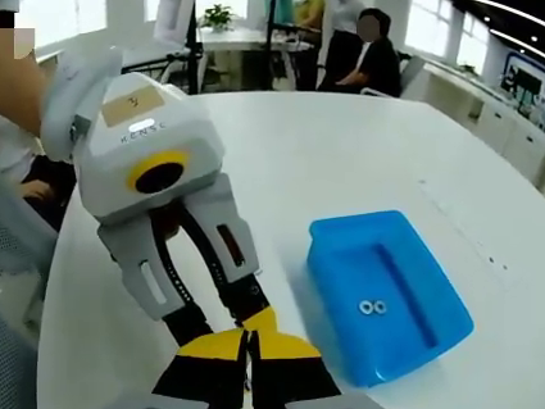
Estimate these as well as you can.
<question>Depth estimate for the spot at [325, 354], please. Tell me briefly.</question>
<answer>The depth is 216 millimetres.</answer>
<question>Work out which of the spot at [134, 272] and the spot at [299, 62] is closer to the camera. Tell me briefly.</question>
<answer>The spot at [134, 272] sits closer.</answer>
<question>Along the viewing direction, how far away is the spot at [264, 94]? Tell me briefly.</question>
<answer>About 727 millimetres.</answer>
<question>From the camera, how far is the spot at [382, 23]? Tell me briefly.</question>
<answer>It's 1523 millimetres away.</answer>
<question>For this image, is the spot at [334, 14] less than 1000 millimetres away from the camera? Reply YES or NO.</question>
<answer>NO</answer>
<question>Measure how far the spot at [139, 348] and the spot at [334, 14] are from each other. Tell me briefly.</question>
<answer>My estimate is 2832 millimetres.</answer>
<question>I'd like the distance from the camera to the spot at [139, 348]. Tell me briefly.</question>
<answer>Roughly 194 millimetres.</answer>
